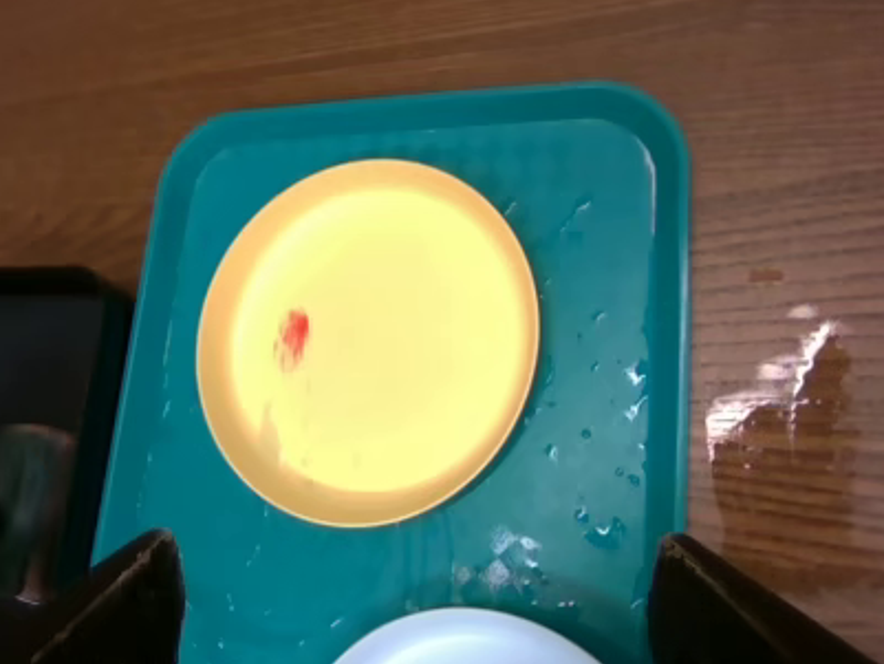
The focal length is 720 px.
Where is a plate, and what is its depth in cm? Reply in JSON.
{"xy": [371, 332], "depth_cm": 37.5}
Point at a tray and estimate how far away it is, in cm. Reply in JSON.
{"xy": [534, 550], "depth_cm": 32.5}
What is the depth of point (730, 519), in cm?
30.2
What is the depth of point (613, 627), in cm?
30.7
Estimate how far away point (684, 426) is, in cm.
30.7
